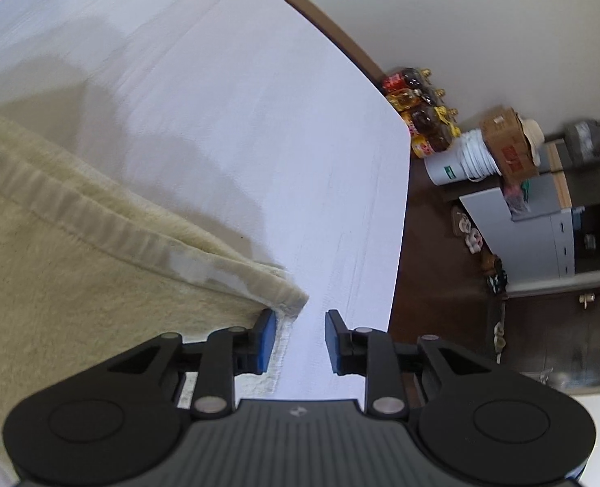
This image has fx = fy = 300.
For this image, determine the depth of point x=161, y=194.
Maybe 11.9 cm.
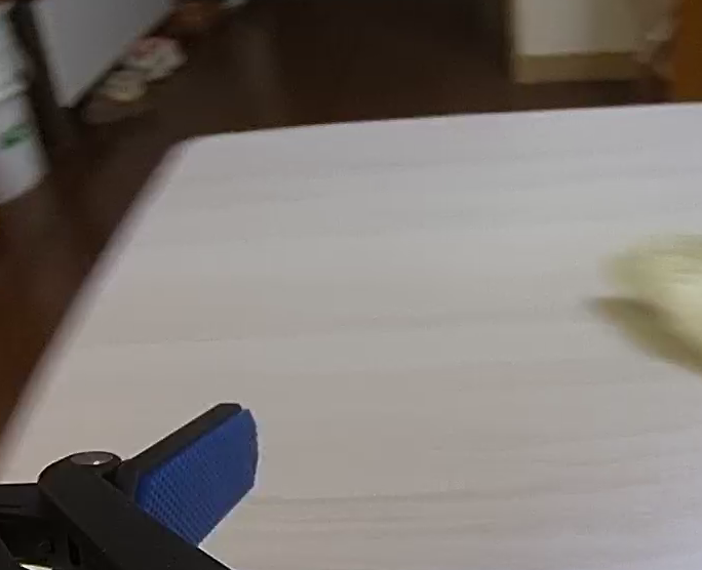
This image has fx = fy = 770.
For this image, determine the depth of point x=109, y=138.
Maybe 206.2 cm.
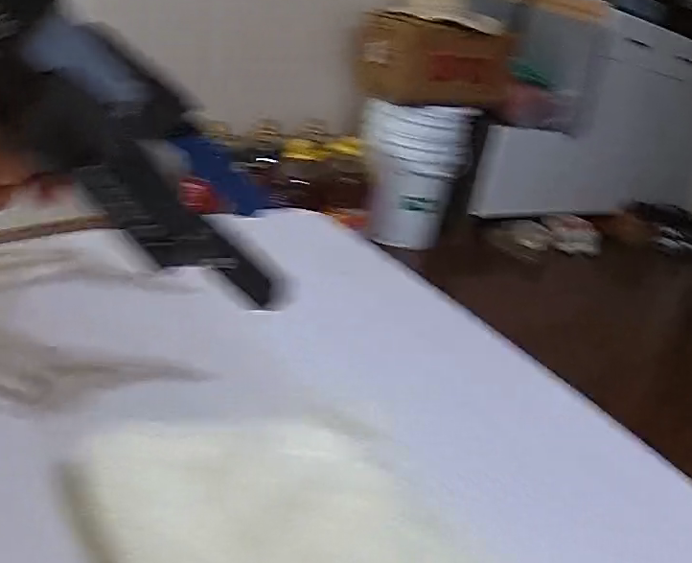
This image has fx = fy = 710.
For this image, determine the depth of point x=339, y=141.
Maybe 197.8 cm.
